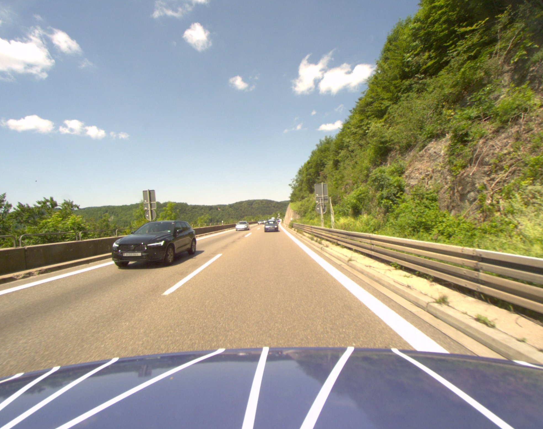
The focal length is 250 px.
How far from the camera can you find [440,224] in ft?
30.1

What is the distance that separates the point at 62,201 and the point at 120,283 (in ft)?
48.1

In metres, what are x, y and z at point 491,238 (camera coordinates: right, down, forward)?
(6.18, 0.68, 7.17)

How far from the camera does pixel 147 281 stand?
7076 millimetres

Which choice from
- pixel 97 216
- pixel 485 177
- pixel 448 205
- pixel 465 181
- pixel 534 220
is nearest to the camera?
pixel 534 220

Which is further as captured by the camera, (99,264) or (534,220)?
(99,264)

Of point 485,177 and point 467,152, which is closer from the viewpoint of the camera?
point 485,177

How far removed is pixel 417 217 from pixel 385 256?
3.78 m

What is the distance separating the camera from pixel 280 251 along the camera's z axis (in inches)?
496

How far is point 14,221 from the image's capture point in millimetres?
14071

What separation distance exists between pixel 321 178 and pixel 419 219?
4128 centimetres

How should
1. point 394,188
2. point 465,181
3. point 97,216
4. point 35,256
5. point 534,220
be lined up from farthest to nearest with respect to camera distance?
point 97,216 > point 394,188 > point 465,181 > point 35,256 > point 534,220

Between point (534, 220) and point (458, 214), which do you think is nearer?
point (534, 220)

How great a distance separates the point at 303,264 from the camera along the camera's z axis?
29.1ft

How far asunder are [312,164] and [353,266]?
161 ft

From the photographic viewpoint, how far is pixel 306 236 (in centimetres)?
1932

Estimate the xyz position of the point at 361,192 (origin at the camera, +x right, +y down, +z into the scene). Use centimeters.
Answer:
(701, -169, 1976)

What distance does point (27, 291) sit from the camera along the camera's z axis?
20.4 feet

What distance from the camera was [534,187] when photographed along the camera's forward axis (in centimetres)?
702

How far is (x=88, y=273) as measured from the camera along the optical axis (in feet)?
27.3

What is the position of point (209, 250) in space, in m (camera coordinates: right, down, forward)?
(-3.45, 2.03, 13.74)

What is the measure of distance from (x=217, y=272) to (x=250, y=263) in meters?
1.76

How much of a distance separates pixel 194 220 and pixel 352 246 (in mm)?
47157
